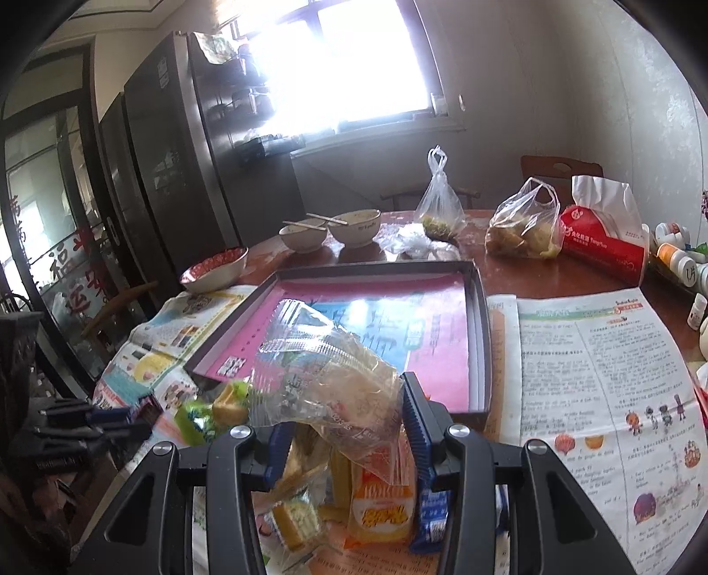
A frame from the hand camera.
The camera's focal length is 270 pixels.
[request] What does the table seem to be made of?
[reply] Reddish-brown wood
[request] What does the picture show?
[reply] A black two-fingered gripper works over a table with newspapers, snack packets, bowls and a shallow pink-bottomed tray, in a room with a bright window.
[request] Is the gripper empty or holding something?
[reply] The gripper is holding a clear plastic packet.
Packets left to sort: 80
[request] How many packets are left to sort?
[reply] 80 packets
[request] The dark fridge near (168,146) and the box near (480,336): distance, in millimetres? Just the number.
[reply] 1219
